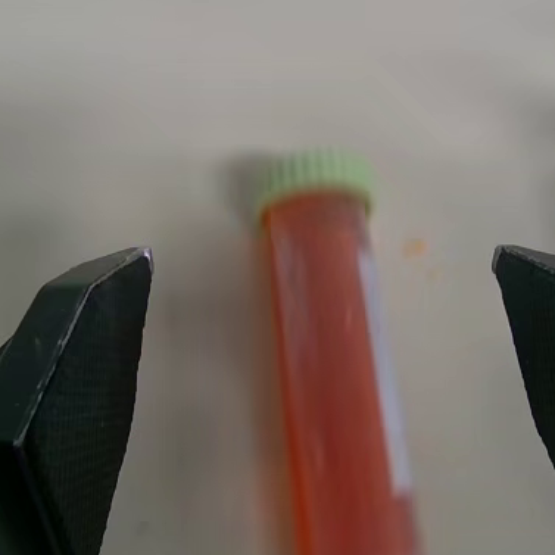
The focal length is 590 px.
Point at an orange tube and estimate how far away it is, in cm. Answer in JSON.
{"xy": [354, 510], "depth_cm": 12.6}
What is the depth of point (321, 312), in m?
0.145
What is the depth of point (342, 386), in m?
0.137
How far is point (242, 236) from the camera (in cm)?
17.4
